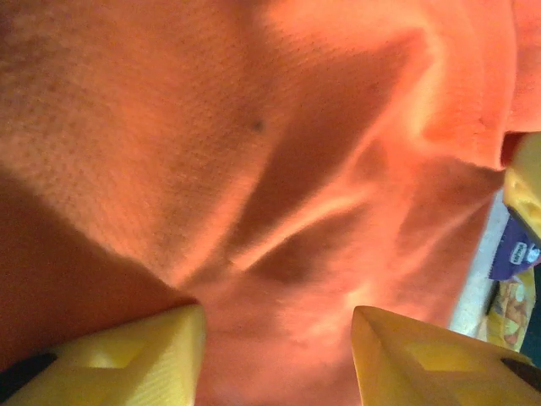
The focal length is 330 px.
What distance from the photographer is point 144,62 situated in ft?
0.207

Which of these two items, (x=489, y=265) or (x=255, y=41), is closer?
(x=255, y=41)

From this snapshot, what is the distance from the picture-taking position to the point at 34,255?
0.061 metres

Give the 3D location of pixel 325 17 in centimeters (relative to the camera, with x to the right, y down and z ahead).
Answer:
(1.3, -4.3, 7.6)

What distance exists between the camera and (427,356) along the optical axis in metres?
0.071

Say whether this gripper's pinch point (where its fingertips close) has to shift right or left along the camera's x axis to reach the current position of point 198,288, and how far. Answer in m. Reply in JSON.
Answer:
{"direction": "left", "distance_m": 0.020}

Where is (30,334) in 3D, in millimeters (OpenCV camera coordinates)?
(-48, 26, 65)

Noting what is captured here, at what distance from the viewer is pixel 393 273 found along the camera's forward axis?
0.155 metres

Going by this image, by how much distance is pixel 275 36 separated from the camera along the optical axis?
2.85 inches

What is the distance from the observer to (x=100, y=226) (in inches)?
2.60

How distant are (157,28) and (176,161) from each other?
0.026m

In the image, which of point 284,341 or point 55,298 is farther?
point 284,341

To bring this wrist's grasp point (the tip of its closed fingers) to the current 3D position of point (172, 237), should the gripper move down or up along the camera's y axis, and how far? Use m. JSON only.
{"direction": "up", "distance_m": 0.026}

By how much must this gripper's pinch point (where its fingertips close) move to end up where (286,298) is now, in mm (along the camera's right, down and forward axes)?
(4, -2, 16)

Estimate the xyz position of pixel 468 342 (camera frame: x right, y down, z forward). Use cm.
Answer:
(4.1, 2.9, 6.8)

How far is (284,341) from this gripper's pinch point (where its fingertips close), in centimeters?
2.9

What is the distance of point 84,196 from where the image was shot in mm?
63

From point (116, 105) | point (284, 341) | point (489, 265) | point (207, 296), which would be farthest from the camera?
point (489, 265)

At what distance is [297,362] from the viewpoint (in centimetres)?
12.9

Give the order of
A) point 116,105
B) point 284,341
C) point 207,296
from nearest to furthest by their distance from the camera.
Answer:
1. point 116,105
2. point 207,296
3. point 284,341

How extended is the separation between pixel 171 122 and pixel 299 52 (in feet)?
0.113

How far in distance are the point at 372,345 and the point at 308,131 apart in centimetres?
5.5

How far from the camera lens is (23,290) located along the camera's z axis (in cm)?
6.2

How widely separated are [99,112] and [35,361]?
49mm

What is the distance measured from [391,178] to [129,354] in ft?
0.338

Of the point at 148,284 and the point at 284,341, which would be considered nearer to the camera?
the point at 148,284
